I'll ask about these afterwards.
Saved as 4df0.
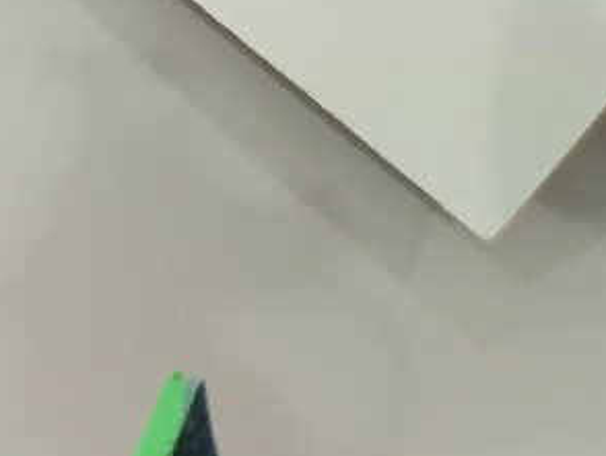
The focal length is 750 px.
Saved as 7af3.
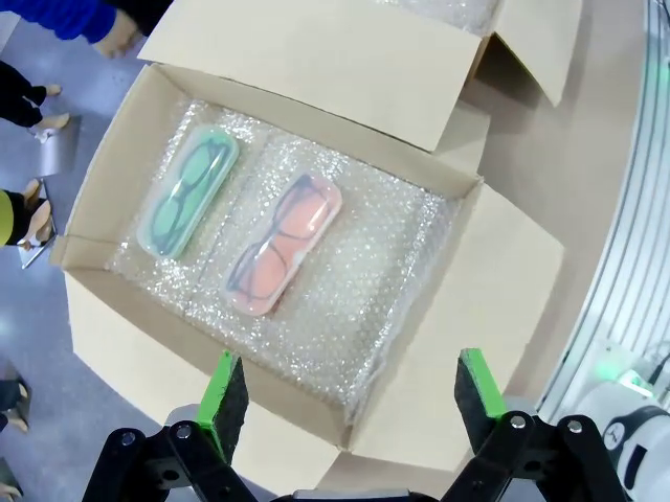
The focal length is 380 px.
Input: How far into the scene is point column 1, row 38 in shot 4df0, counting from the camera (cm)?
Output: ~41.8 centimeters
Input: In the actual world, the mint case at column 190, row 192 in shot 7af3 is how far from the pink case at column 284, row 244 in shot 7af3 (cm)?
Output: ~13.3 centimeters
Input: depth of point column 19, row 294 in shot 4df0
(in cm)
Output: ~39.6 centimeters
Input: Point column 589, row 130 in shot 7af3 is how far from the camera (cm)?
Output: ~36.5 centimeters
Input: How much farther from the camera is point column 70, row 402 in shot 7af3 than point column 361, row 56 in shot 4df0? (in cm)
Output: 113.3 centimeters
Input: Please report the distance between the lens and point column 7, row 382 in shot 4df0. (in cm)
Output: ~39.0 centimeters
